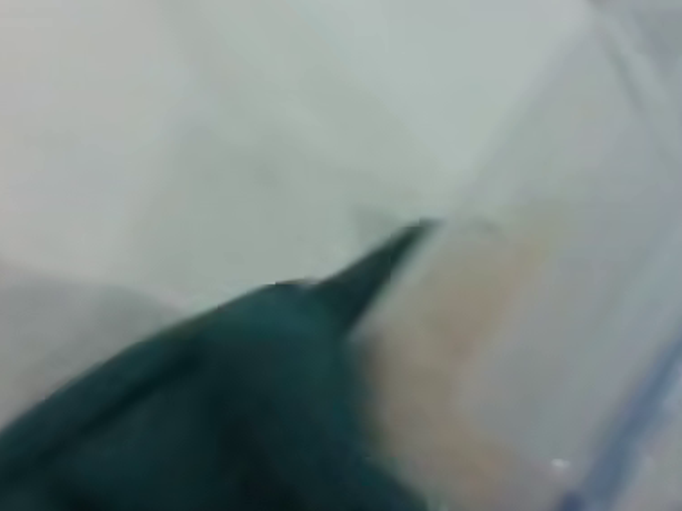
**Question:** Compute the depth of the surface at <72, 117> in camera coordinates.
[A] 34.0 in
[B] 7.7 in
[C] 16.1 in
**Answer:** [C]

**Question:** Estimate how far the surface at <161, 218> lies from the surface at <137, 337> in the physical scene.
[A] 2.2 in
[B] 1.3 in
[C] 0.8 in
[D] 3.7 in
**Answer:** [A]

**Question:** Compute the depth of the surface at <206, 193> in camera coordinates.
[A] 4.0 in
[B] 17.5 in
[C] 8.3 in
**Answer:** [B]

